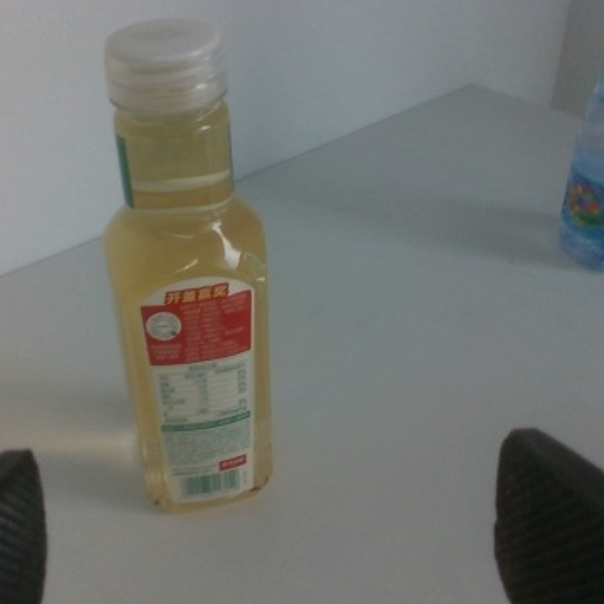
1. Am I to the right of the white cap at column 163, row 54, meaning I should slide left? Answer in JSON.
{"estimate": true}
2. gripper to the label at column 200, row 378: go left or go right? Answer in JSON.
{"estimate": "left"}
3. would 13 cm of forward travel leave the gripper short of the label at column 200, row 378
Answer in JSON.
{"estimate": true}
